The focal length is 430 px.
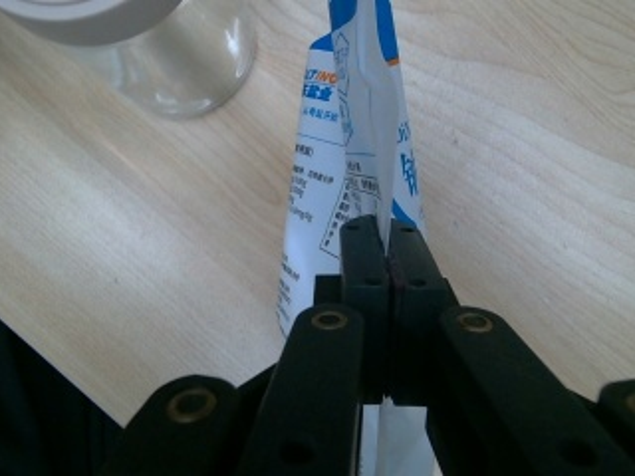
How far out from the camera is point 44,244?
225 mm

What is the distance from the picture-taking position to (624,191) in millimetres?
204

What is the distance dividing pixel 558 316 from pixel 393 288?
160 mm

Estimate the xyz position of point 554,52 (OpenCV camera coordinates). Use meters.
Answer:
(0.120, -0.094, 0.210)

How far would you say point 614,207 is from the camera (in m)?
0.204

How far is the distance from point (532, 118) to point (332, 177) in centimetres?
12.8

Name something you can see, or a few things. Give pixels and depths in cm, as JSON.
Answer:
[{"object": "pouch", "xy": [358, 127], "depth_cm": 12.1}]

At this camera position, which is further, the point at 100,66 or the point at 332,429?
the point at 100,66

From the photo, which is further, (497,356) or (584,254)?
(584,254)

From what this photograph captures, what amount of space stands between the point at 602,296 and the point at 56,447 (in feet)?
1.034

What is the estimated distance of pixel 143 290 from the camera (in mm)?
219

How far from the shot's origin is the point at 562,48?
21.0 cm

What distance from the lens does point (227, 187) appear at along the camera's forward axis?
21.9 cm

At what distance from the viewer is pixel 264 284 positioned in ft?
0.704

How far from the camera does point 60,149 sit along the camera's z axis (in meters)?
0.227

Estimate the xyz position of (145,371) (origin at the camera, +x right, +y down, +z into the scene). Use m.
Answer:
(-0.084, 0.066, 0.217)

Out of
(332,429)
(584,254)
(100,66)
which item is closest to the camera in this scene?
(332,429)

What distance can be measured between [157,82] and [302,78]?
0.235ft
